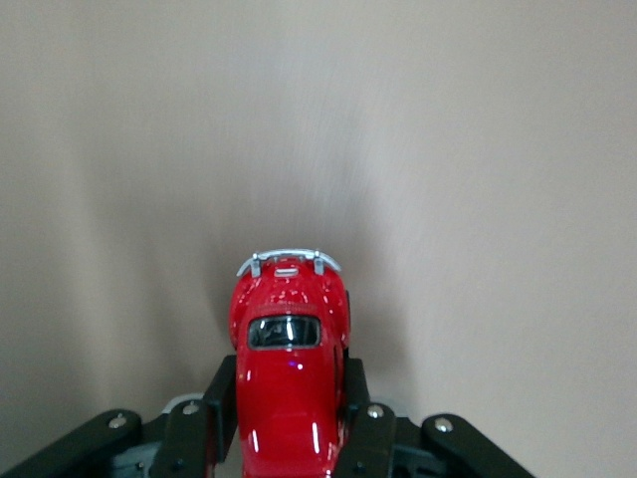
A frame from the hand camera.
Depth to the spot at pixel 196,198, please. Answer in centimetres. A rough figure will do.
18 cm.
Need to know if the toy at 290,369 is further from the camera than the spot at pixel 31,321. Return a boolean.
False
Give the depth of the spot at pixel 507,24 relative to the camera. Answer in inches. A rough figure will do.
7 in.
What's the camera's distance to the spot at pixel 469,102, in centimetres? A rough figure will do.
18 cm.
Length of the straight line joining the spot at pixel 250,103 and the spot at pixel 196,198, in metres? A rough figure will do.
0.05 m.
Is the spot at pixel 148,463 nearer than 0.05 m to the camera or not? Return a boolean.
False
